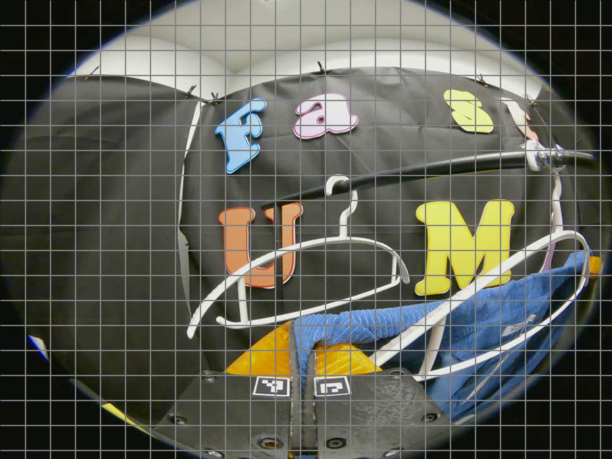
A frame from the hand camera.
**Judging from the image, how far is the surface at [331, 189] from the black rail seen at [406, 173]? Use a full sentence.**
The actual distance between the surface at [331, 189] and the black rail seen at [406, 173] is close to 3.7 in.

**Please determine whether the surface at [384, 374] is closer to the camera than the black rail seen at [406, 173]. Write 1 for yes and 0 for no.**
1

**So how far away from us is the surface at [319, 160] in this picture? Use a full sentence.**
In this image, the depth of the surface at [319, 160] is roughly 23.1 in.

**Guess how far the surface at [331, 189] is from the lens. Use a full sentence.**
Relative to the camera, the surface at [331, 189] sits at a depth of 9.5 in.

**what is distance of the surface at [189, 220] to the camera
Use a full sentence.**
The surface at [189, 220] is at a depth of 27.6 in.

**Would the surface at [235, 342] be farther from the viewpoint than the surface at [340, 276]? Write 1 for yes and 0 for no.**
1

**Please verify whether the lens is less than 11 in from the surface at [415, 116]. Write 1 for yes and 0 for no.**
0

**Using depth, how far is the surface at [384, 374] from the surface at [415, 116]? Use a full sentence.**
The surface at [384, 374] and the surface at [415, 116] are 28.8 in apart.

